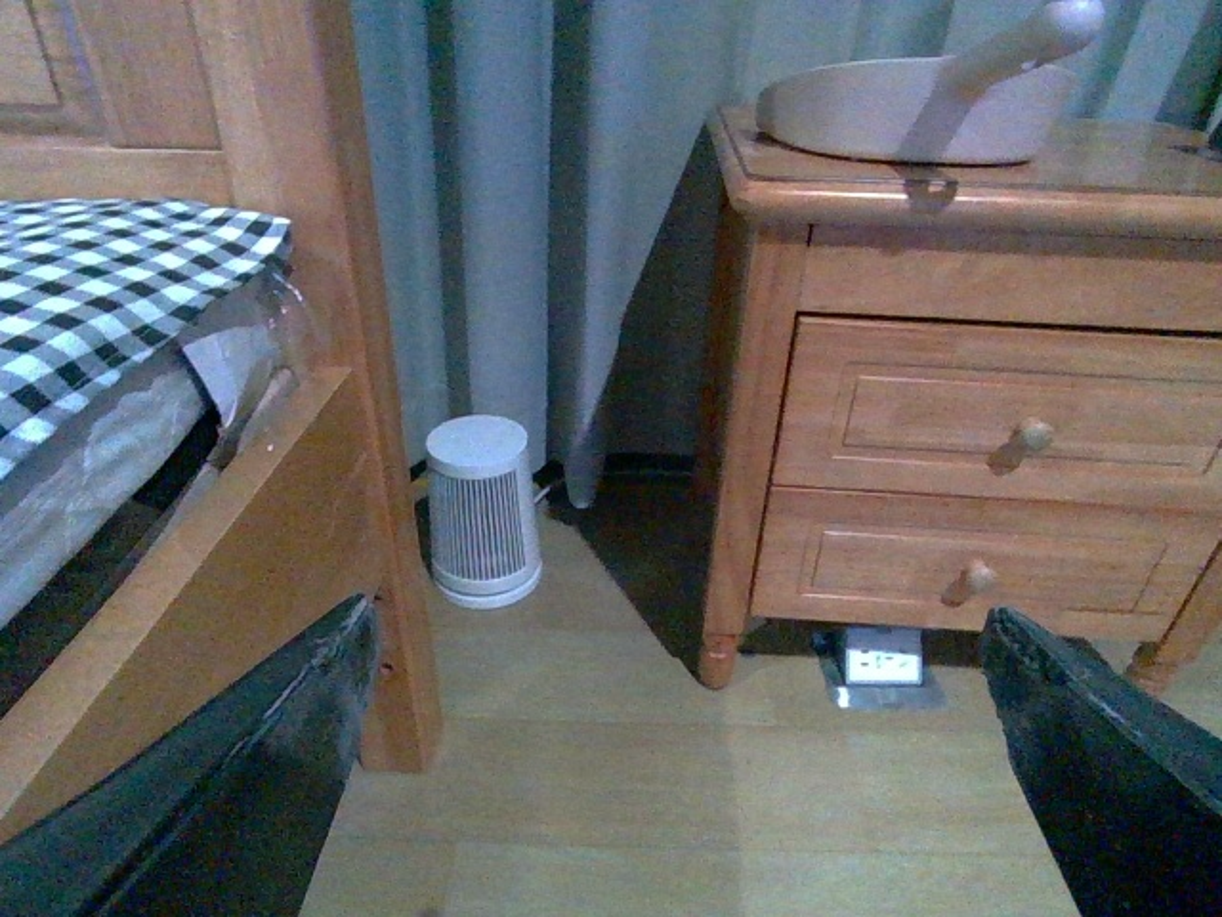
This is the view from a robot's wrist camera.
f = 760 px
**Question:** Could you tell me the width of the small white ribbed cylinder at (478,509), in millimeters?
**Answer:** 122 millimeters

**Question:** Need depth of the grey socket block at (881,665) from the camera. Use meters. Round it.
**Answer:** 0.76 meters

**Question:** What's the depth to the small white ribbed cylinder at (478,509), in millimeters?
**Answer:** 834 millimeters

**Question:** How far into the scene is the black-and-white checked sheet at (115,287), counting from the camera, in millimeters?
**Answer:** 307 millimeters

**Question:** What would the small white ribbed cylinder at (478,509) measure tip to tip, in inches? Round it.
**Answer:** 9 inches

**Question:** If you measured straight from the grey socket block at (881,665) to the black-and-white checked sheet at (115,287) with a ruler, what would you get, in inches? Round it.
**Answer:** 28 inches

